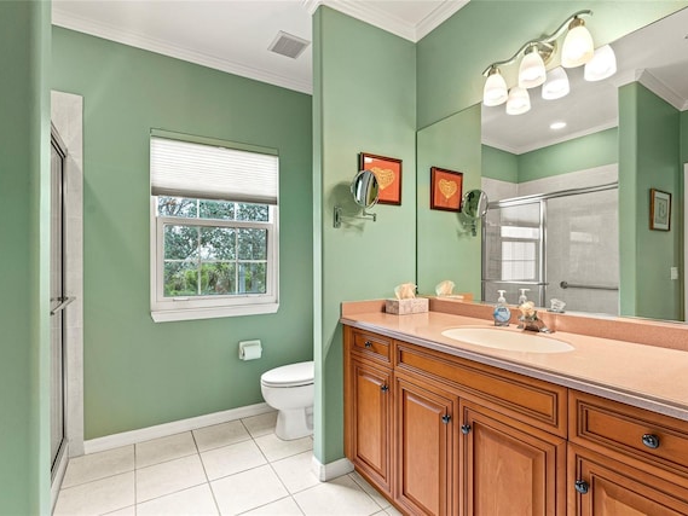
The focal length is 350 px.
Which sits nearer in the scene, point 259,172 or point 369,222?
point 369,222

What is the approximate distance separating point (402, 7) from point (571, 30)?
1.06m

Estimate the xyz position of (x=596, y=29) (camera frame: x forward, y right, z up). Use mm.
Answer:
(1437, 1057, 954)

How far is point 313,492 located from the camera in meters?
1.85

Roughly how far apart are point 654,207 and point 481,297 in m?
0.92

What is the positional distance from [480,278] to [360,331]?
0.77 metres

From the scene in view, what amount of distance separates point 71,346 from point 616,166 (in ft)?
9.97

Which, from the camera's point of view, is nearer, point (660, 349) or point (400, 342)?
point (660, 349)

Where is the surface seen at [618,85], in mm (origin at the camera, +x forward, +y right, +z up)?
(1408, 1128, 709)

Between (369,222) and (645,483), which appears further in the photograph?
(369,222)

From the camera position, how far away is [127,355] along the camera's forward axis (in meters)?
2.39

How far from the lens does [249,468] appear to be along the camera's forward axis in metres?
2.07

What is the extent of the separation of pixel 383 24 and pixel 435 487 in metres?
2.53

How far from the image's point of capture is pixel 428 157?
2.29m

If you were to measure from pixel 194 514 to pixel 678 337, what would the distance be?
2187 mm

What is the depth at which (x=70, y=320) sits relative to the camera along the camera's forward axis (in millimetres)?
2213

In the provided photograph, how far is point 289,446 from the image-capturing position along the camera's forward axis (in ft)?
7.62

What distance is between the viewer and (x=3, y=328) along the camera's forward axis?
2.52 feet

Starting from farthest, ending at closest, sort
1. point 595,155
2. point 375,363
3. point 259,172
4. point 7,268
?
point 259,172 > point 375,363 > point 595,155 > point 7,268

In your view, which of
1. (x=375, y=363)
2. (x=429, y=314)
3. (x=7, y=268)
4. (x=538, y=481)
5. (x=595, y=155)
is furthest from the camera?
(x=429, y=314)

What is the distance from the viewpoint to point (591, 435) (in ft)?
3.05

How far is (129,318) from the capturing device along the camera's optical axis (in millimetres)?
2399

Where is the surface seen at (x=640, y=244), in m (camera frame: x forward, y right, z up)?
(1.33, 1.15, 0.05)
